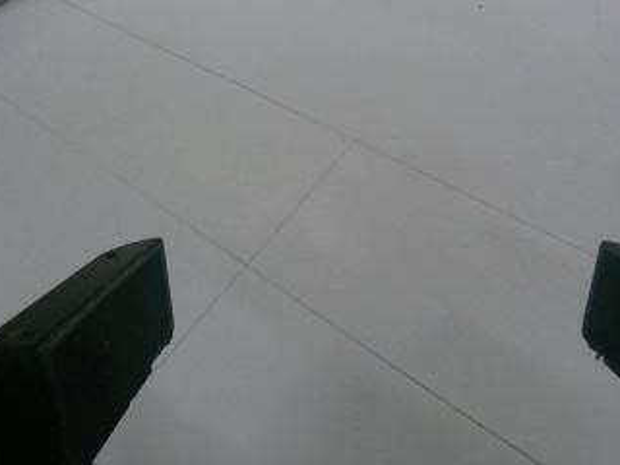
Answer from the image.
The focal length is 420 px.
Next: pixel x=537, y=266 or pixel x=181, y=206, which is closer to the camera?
pixel x=537, y=266
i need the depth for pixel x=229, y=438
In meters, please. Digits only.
0.171
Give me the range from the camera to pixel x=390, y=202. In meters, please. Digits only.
0.214
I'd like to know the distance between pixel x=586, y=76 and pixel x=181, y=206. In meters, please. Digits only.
0.245
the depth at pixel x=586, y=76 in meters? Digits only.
0.237
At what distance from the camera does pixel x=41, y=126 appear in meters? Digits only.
0.277
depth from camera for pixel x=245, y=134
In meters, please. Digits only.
0.251
